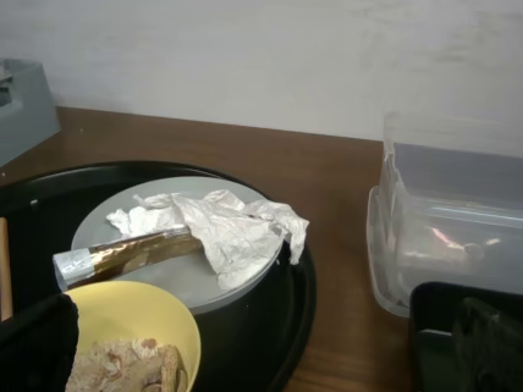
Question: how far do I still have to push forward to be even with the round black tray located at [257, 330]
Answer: 0.145 m

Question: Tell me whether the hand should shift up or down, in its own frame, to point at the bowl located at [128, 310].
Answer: Down

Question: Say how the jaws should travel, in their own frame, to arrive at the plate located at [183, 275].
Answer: Left 0.069 m / down 0.150 m / forward 0.199 m

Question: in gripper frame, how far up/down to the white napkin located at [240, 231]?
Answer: Down 0.106 m

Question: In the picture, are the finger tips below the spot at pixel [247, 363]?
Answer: No

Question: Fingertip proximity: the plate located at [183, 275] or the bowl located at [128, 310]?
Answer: The bowl

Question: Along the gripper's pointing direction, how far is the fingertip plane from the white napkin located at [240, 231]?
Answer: 0.200 m

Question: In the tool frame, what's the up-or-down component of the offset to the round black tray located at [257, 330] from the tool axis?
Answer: Down 0.156 m

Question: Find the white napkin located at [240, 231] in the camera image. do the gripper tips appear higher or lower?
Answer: Lower

